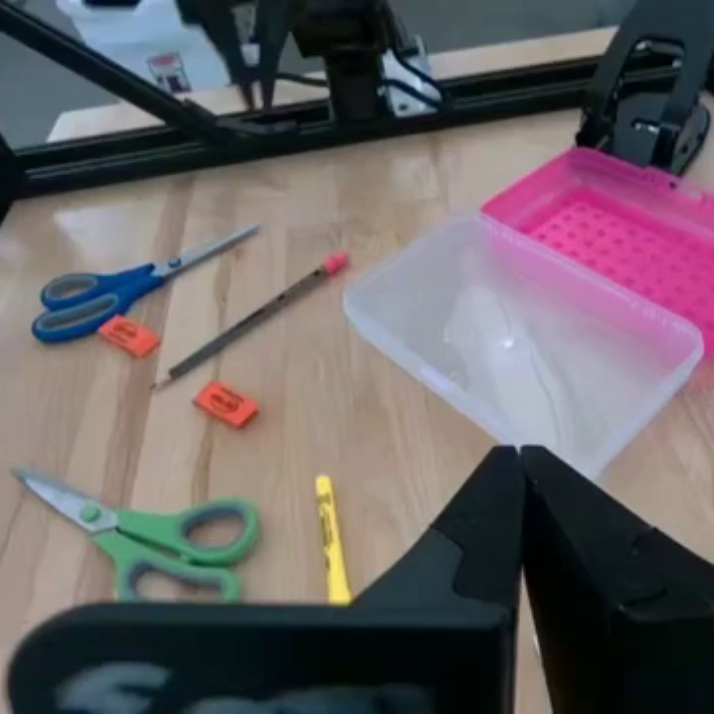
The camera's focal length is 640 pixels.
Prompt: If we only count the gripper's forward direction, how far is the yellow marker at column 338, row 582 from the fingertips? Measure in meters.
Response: 0.177 m

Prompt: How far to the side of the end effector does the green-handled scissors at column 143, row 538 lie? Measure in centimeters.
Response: 18.5 cm to the left

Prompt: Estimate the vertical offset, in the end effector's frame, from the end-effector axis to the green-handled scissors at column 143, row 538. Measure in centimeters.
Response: 16.4 cm down

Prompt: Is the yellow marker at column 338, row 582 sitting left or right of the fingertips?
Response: left

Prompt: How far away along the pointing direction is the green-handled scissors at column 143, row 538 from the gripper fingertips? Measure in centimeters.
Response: 20.4 cm

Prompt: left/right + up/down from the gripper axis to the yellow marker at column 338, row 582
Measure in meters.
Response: 0.071 m to the left, then 0.171 m down

